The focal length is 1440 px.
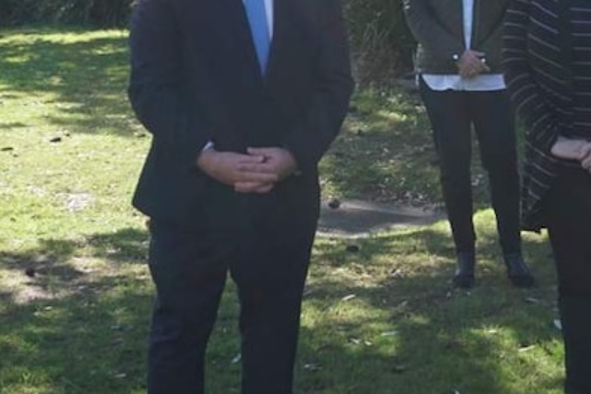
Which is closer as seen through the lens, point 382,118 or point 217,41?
point 217,41

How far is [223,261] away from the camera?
15.6ft

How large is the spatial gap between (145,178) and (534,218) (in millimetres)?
1491

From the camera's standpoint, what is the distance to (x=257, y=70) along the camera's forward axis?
472cm

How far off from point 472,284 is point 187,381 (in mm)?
3256

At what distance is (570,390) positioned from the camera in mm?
5492

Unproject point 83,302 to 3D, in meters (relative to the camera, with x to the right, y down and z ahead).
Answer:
(-1.12, 0.56, 7.60)

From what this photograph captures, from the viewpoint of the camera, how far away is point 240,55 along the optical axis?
469cm

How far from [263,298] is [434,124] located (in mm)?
2948

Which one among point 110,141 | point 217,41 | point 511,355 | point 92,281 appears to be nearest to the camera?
point 217,41

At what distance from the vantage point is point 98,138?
1360 cm

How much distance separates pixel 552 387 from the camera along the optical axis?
606cm

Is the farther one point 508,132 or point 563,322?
point 508,132

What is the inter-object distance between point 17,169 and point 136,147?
1409 millimetres

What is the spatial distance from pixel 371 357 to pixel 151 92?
7.56 feet

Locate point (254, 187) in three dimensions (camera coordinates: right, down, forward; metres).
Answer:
(-0.13, -0.03, 4.57)

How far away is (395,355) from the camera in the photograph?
6.54 meters

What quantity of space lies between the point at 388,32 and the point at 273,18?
1093 centimetres

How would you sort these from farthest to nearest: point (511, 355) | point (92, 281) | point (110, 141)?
point (110, 141), point (92, 281), point (511, 355)

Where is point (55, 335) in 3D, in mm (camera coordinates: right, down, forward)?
(-1169, 677, 6951)

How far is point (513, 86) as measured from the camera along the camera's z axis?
5.32 metres

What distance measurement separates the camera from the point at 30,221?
9.89 metres

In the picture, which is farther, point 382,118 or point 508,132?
point 382,118
